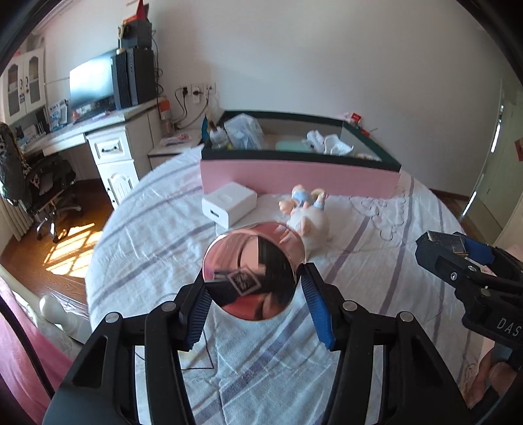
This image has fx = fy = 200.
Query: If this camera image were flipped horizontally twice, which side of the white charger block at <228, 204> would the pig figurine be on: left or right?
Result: Right.
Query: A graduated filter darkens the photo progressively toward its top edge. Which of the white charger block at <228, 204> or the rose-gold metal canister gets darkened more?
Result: The white charger block.
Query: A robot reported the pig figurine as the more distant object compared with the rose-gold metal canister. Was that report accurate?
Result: Yes.
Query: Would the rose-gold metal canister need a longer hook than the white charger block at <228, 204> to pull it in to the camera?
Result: No.
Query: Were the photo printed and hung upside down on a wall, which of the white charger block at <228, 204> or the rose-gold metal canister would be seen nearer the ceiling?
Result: The rose-gold metal canister.
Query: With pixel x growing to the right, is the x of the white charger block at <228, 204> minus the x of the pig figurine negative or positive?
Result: Negative.
